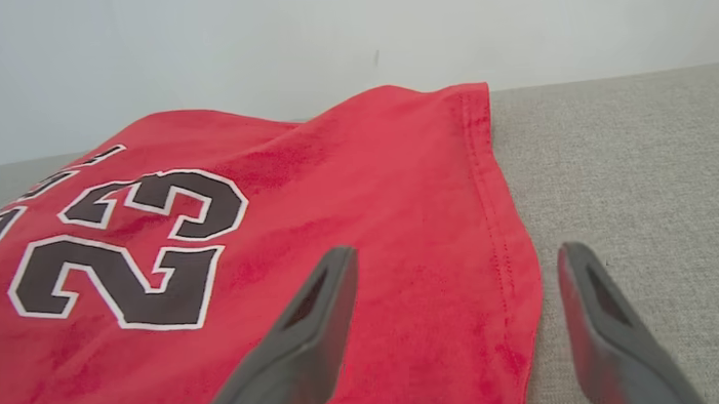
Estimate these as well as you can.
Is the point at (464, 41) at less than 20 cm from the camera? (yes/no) No
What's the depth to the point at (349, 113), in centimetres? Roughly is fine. 36 cm
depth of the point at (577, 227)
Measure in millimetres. 215 mm
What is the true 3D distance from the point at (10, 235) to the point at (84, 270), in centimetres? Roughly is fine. 4 cm
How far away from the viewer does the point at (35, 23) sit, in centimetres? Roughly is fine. 67 cm
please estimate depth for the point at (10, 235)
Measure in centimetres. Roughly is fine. 26 cm
